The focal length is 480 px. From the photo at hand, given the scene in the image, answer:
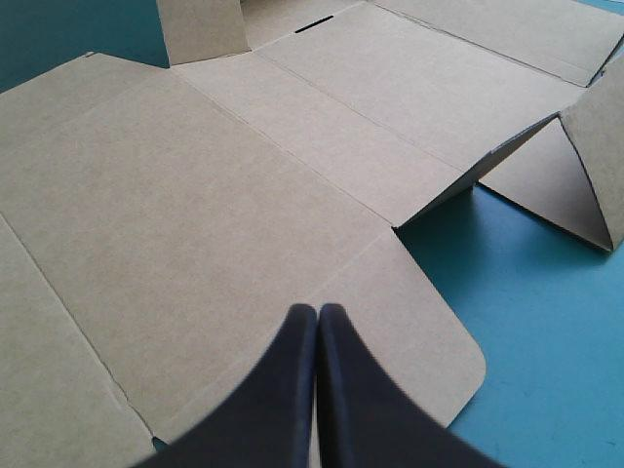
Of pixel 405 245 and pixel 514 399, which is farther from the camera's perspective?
pixel 405 245

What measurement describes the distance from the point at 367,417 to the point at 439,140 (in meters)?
0.361

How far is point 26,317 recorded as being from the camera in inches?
11.16

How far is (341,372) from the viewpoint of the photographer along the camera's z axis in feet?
0.282

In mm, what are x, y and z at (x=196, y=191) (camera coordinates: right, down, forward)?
(-85, -15, 358)

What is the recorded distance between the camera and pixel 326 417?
8.7cm

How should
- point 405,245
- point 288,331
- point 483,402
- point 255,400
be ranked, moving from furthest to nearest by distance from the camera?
1. point 405,245
2. point 483,402
3. point 288,331
4. point 255,400

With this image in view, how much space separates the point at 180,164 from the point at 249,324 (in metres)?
0.156

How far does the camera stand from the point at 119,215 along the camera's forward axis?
0.340 metres

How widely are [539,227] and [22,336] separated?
1.107 feet

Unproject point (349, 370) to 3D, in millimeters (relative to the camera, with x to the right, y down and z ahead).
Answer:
(7, 28, 87)

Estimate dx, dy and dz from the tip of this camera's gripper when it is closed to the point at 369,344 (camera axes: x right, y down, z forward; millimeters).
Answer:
(32, 44, 153)

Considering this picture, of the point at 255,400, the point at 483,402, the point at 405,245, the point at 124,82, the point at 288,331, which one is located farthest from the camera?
the point at 124,82

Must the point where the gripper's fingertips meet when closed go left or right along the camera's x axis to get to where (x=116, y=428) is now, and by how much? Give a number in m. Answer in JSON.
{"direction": "left", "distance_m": 0.098}

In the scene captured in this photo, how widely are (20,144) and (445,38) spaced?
42.7 cm

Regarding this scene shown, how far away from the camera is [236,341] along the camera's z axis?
0.275 m

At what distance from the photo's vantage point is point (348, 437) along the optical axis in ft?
0.217

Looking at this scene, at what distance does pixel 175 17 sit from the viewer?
0.451 metres

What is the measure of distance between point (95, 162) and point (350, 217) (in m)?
0.205

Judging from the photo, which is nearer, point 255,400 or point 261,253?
point 255,400

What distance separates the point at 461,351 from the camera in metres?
0.275

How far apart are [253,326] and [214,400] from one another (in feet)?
0.152

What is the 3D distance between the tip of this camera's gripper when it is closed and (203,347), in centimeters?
16.8

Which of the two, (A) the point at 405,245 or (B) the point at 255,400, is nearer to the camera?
(B) the point at 255,400

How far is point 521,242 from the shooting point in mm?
334

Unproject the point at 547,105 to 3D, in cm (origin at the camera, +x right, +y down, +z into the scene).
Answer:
(21.6, -9.7, 44.4)

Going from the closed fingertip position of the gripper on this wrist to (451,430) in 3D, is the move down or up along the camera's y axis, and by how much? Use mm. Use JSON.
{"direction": "down", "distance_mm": 79}
